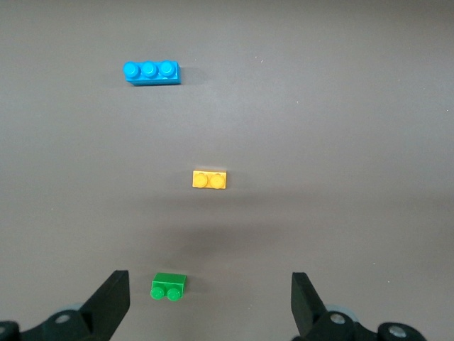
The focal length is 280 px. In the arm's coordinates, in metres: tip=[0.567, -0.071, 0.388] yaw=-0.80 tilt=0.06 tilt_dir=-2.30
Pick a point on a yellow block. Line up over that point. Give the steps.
Yellow block: pixel (203, 179)
Going straight down, the gripper lands at: (223, 178)
Error right in the picture ≈ -0.035 m
Error up in the picture ≈ -0.001 m
Picture right, in the arm's axes = (cos(yaw), sin(yaw)) = (cos(-0.80), sin(-0.80)) = (0.697, -0.717)
Picture up, in the arm's axes = (-sin(yaw), cos(yaw)) = (0.717, 0.697)
Move = error right * picture right + error up * picture up = -0.035 * (0.697, -0.717) + (-0.001) * (0.717, 0.697) = (-0.025, 0.024) m
New position = tip + move = (0.567, -0.071) + (-0.025, 0.024) = (0.542, -0.047) m
Length of the move = sqrt((-0.025)^2 + 0.024^2) = 0.035 m
Lined up before moving (within 0.02 m)? 0.035 >= 0.02, so no
